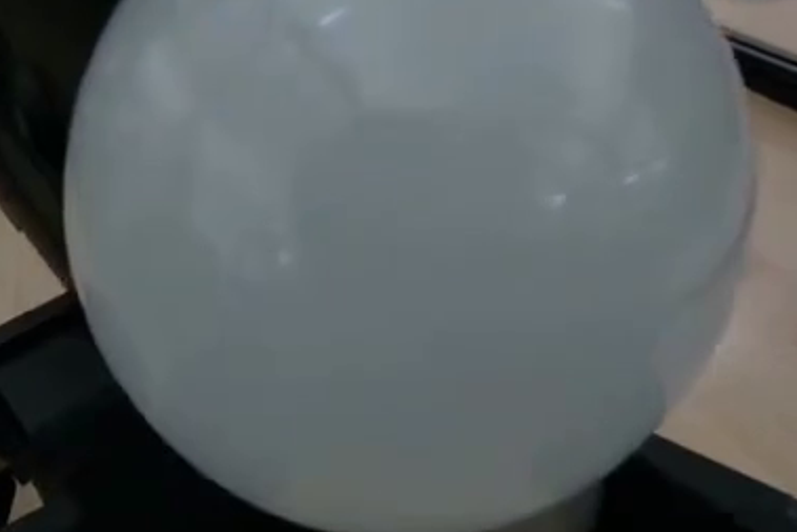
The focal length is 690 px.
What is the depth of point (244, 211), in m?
0.053
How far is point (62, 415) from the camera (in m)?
0.100
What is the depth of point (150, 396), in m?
0.061
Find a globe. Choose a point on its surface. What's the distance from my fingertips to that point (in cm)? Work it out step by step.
Where the fingertips would meet: pixel (401, 438), depth ~ 10.9 cm
Globe: pixel (406, 236), depth ~ 5.1 cm
Ahead = object depth - fingertip depth = 5.1 - 10.9 = -5.8 cm
Right of the fingertips ~ -0.5 cm
Down from the fingertips ~ -2.5 cm
Straight-line distance = sqrt(ahead**2 + right**2 + down**2) = sqrt((-5.8)**2 + (-0.5)**2 + (-2.5)**2) = 6.3 cm
